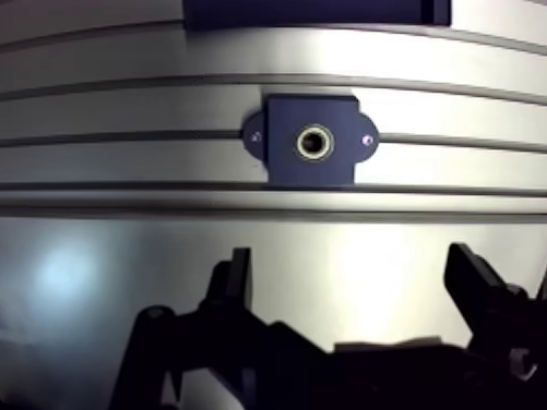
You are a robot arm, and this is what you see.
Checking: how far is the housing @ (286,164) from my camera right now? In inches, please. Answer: It's about 13.9 in away.
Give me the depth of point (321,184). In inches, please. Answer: Roughly 14.2 in from the viewpoint.
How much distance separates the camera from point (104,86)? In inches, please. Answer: Its depth is about 13.9 in.
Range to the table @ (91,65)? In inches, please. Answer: Somewhere near 13.4 in.
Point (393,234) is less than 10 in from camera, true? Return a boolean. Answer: false
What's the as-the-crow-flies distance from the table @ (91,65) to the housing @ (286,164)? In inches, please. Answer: Around 7.9 in, point to point.
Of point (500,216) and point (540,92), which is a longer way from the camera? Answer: Point (500,216) is further away.
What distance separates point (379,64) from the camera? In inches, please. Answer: Maybe 13.2 in.
